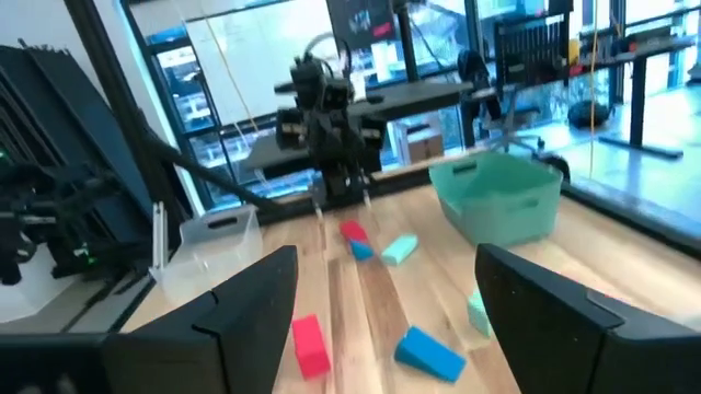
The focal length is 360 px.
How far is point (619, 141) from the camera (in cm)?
317.9
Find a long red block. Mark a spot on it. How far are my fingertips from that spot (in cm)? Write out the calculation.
Where the fingertips would meet: pixel (392, 258), depth: about 10.9 cm
Long red block: pixel (310, 349), depth: about 35.6 cm
Ahead = object depth - fingertip depth = 35.6 - 10.9 = 24.7 cm
Right of the fingertips: about -5.8 cm
Down from the fingertips: about 13.4 cm
Straight-line distance = sqrt(ahead^2 + right^2 + down^2) = sqrt(24.7^2 + (-5.8)^2 + 13.4^2) = 28.7 cm
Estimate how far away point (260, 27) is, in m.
3.094
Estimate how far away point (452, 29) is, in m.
3.230
